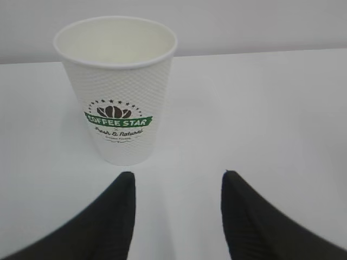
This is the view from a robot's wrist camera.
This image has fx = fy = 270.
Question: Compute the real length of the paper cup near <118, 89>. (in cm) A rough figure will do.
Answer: 12cm

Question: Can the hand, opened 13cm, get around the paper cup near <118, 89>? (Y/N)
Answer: Y

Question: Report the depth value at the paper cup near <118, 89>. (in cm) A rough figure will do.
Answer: 19cm

